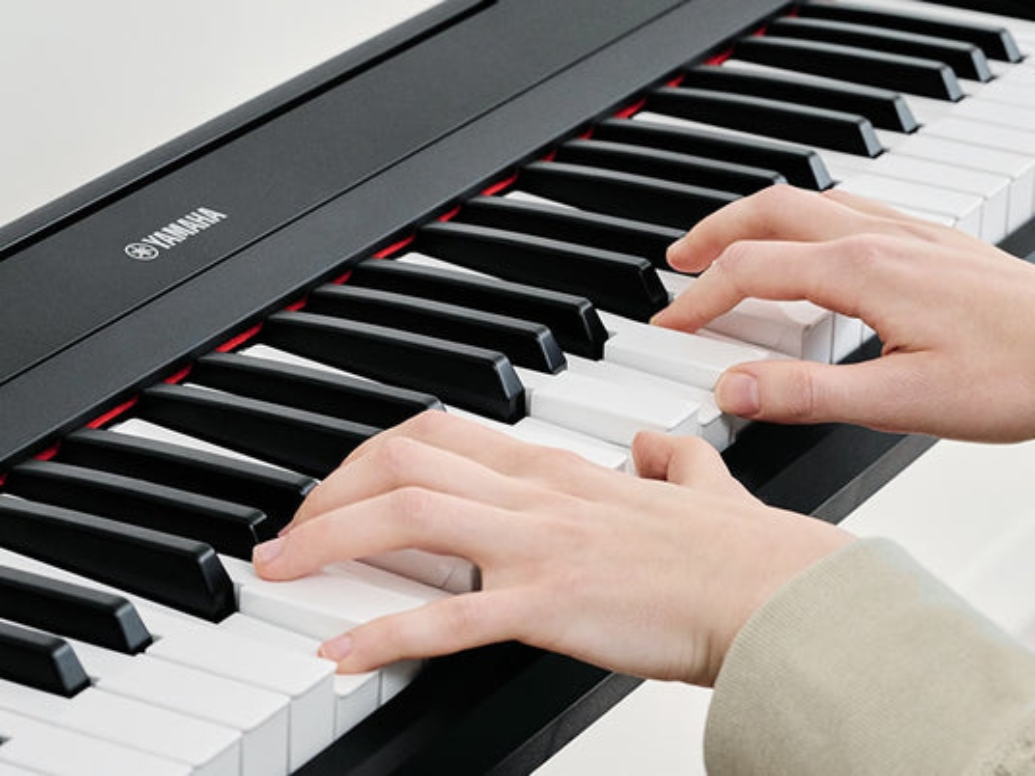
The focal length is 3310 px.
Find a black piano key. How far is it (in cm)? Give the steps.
Position in the image: (406, 361)
Edge pixels: (265, 323), (524, 394)
Size in the image = sqrt((524 - 265)^2 + (394 - 323)^2) = 269 px
Actual size: about 8.3 cm
Depth = focal length * actual size / size in the image = 3310 * 8.3 / 269 = 102.1 cm
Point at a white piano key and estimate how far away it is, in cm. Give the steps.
Position in the image: (317, 601)
Edge pixels: (238, 595), (445, 595)
Size in the image = 445 - 238 = 207 px
Actual size: about 5.7 cm
Depth = focal length * actual size / size in the image = 3310 * 5.7 / 207 = 91.1 cm
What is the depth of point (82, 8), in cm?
110.2
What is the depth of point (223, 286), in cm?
105.9
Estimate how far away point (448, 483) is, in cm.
93.3
